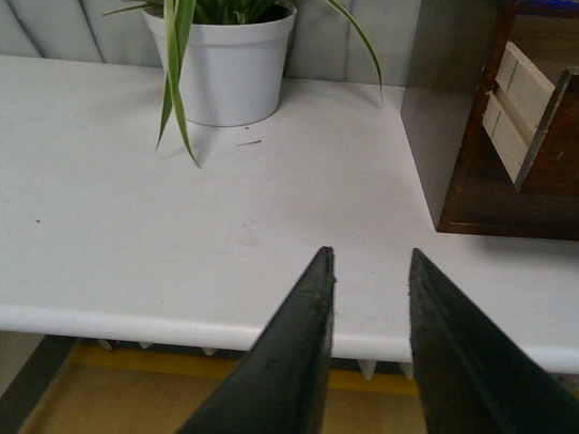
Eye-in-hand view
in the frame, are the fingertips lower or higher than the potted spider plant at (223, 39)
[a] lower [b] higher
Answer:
[a] lower
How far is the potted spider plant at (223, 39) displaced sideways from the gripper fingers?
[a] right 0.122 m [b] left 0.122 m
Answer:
[b] left 0.122 m
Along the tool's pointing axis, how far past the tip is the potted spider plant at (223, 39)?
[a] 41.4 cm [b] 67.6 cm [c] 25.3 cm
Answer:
[a] 41.4 cm
